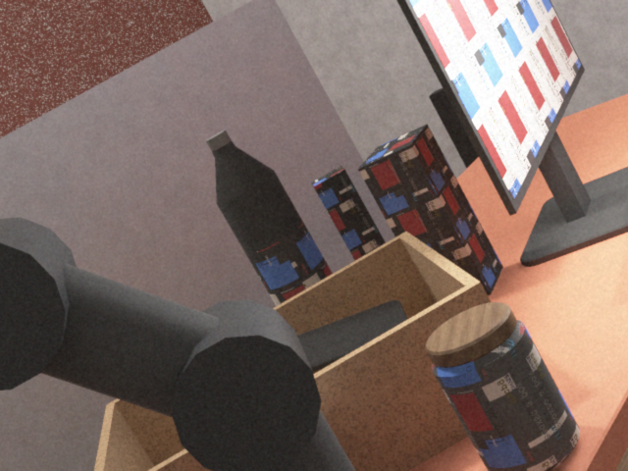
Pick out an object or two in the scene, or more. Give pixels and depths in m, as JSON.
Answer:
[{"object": "monitor", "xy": [518, 116], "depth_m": 1.204}, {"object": "box", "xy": [430, 203], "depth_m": 1.249}, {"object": "jar", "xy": [501, 390], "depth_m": 0.820}, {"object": "phone", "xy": [349, 334], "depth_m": 1.177}]

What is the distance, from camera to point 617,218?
125.6cm

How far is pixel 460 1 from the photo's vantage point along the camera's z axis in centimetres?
117.8

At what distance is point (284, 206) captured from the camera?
4.553 feet

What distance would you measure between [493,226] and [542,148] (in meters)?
0.298

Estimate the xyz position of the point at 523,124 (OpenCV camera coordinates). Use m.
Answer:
(0.236, -0.125, 1.209)

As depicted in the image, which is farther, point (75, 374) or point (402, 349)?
point (402, 349)

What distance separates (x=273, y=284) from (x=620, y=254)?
1.482ft

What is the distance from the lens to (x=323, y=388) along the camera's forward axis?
94.3 centimetres

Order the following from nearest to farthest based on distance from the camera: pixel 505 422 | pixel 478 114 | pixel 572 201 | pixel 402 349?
pixel 505 422 → pixel 402 349 → pixel 478 114 → pixel 572 201

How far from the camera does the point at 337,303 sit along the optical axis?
1.231 metres

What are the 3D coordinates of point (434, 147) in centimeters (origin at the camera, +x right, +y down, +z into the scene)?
(14.4, -10.6, 128.7)

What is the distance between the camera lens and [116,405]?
3.987 feet

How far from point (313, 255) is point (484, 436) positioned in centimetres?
59.5

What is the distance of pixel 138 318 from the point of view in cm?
73.2

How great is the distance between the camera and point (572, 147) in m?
1.687

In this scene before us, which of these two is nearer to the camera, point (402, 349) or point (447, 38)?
point (402, 349)

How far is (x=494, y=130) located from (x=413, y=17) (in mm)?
156
